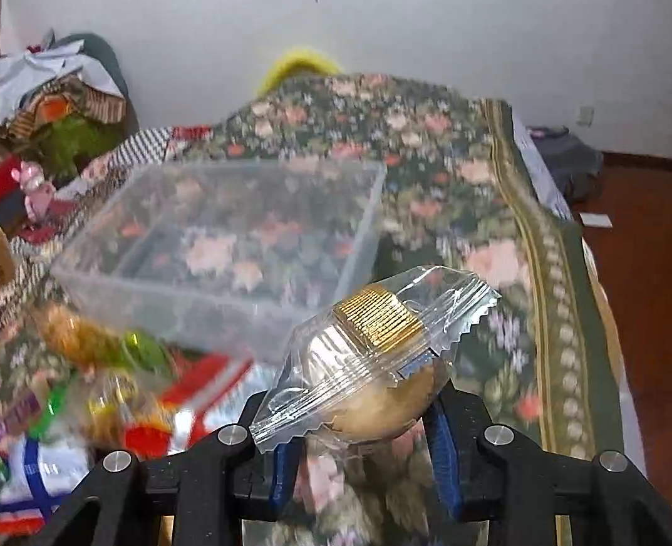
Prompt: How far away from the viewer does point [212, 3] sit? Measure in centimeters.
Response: 130.2

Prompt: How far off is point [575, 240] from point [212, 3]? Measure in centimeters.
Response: 167.9

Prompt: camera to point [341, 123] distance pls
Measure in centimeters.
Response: 66.8

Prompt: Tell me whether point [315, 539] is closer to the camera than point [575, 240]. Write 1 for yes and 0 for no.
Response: 1

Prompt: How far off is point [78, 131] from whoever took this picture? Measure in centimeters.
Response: 136.9

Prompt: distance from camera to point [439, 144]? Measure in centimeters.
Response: 58.8

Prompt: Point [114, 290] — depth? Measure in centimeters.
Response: 25.3

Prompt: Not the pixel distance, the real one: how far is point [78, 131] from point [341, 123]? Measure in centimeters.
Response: 140.5

